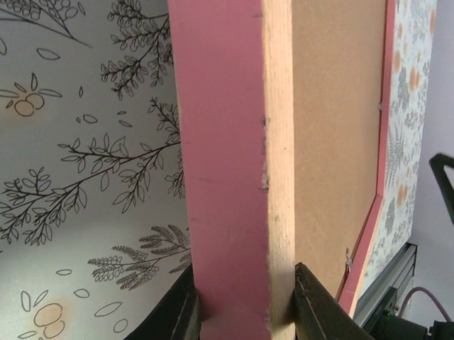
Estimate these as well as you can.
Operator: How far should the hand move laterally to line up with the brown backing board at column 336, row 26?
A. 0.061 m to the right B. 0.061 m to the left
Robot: A
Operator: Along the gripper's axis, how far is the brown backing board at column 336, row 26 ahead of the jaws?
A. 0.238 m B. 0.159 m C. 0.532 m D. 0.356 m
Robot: B
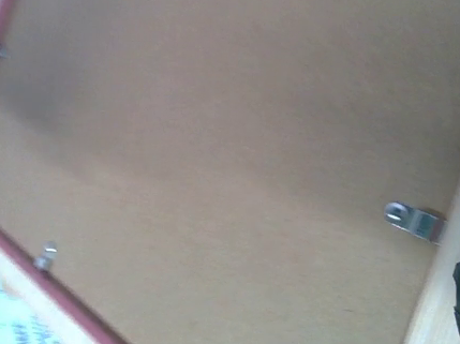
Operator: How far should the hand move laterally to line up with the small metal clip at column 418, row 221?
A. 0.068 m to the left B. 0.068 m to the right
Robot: B
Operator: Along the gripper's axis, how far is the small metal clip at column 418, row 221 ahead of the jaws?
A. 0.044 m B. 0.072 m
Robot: A
